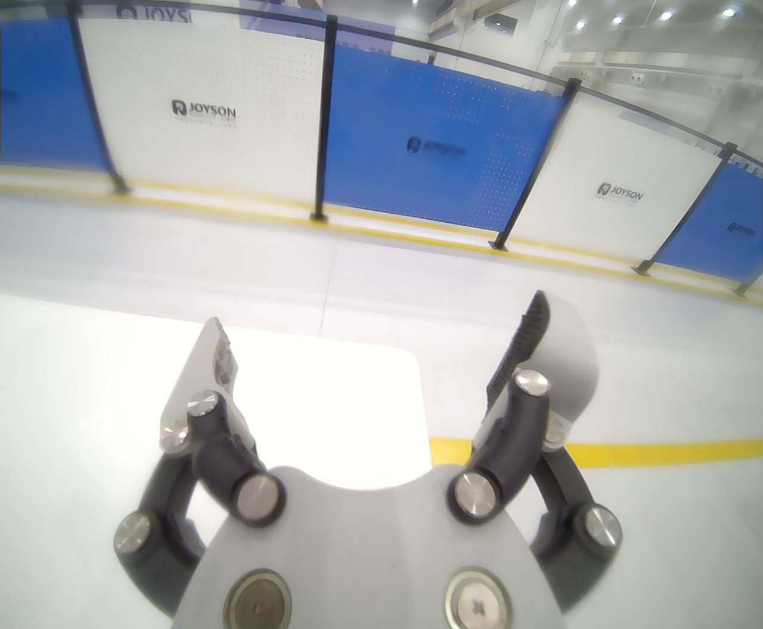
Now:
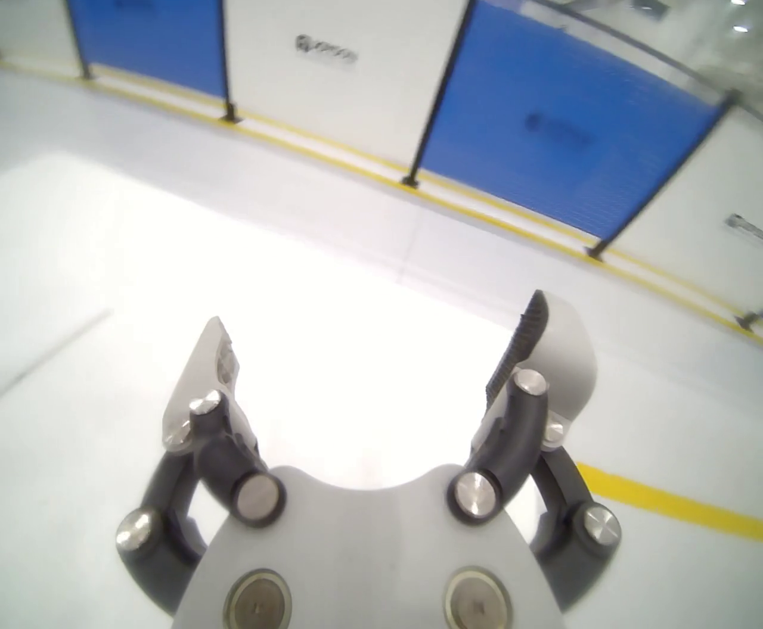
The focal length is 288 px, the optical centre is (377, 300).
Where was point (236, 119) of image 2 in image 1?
[126, 190]
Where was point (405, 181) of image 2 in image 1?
[313, 217]
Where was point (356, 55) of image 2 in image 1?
[233, 111]
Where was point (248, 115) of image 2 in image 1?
[139, 184]
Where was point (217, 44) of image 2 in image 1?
[90, 122]
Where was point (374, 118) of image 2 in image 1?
[268, 165]
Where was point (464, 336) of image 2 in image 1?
[350, 363]
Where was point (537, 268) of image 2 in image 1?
[453, 270]
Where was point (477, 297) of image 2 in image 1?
[403, 311]
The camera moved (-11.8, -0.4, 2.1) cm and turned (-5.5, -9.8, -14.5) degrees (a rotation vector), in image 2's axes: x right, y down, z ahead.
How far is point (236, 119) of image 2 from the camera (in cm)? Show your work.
In image 1: (126, 190)
Lens distortion: too large to triangulate
Depth by eye ≈ 209.2 cm
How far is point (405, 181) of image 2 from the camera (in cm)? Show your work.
In image 1: (313, 217)
Lens distortion: small
With the camera's turn undone = (313, 217) rotated by (5.5, 9.8, 14.5) degrees = (388, 180)
Shift in x = 388 - 405 = -17 px
Pixels from centre = 388 - 377 = 11 px
Depth = (focal length · move right - pixels from centre · move ahead) / shift = (288 · (-11.8) - 11 · 2.1) / (-17) = (-3398.4 - 23.1) / (-17) = -3421.5 / (-17) = 201.3 cm
